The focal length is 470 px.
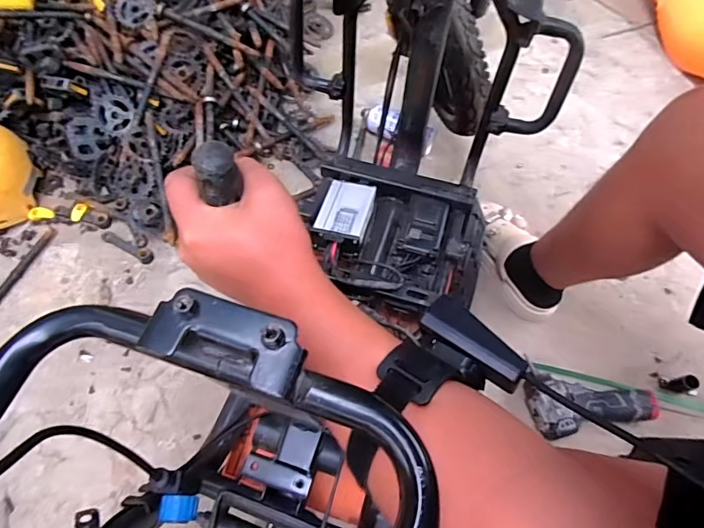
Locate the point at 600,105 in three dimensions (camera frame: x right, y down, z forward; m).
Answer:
(0.645, -0.411, 1.237)

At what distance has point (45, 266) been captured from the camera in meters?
0.906

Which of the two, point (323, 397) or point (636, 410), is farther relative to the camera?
point (636, 410)

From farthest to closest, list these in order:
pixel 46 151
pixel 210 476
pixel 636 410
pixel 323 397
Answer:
1. pixel 46 151
2. pixel 636 410
3. pixel 210 476
4. pixel 323 397

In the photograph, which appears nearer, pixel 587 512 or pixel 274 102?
pixel 587 512

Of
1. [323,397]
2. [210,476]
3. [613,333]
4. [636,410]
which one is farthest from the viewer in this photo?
[613,333]

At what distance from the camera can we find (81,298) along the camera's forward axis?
874mm

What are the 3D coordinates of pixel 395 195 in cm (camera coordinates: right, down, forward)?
(6.4, -10.1, 69.8)

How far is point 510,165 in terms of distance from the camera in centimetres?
109.9

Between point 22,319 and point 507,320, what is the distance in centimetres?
91.1

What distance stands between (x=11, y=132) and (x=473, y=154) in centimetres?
96.2

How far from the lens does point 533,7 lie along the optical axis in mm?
512

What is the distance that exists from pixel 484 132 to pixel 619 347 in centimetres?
53.5

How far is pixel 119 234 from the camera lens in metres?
0.938

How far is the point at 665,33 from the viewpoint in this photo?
137.8cm

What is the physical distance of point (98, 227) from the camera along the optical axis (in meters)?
0.948

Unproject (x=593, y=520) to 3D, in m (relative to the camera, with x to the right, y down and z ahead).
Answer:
(0.105, 0.112, 0.207)

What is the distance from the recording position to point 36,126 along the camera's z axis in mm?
1024

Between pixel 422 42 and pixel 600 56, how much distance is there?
105.3cm

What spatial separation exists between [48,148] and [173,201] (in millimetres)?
934

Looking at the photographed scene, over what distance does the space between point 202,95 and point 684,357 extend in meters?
1.087

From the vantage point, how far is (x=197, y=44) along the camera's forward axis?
102.0cm

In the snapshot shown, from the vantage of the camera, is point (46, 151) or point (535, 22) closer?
point (535, 22)
